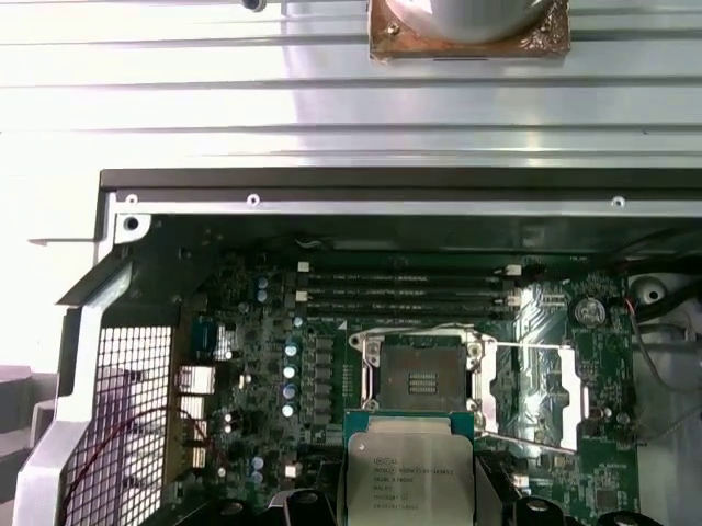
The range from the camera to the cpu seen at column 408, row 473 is 0.137 metres.
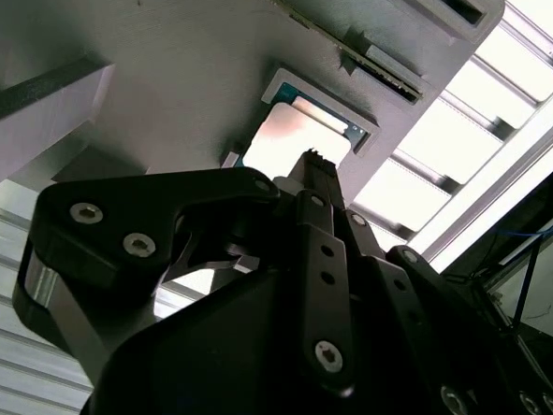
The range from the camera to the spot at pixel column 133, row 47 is 0.168 metres.
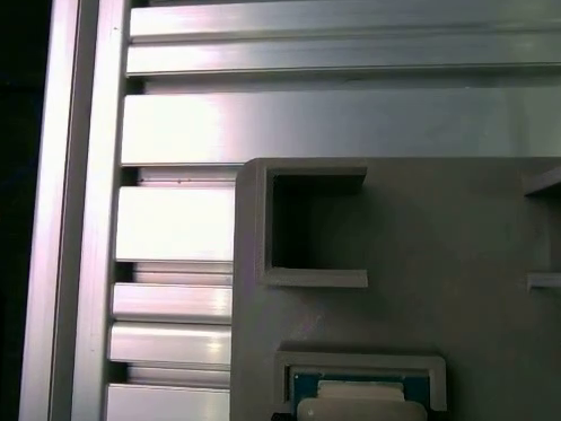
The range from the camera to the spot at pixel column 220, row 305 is 0.176 metres.
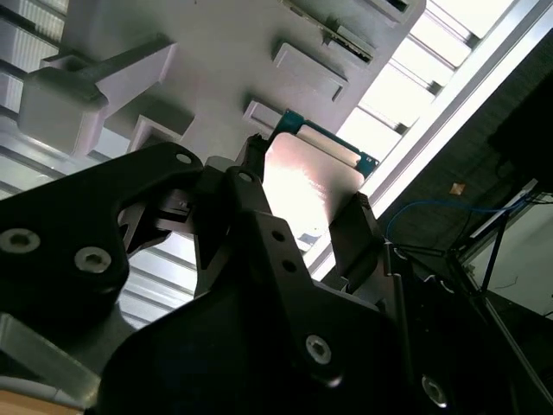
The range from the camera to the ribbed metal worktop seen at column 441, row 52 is 0.256 metres.
